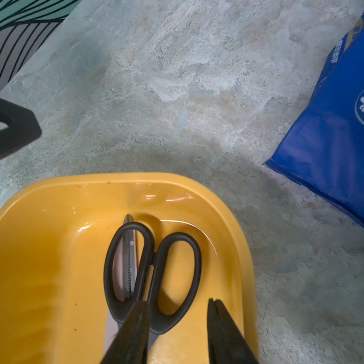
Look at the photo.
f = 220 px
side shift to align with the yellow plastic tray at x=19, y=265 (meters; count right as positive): -0.106
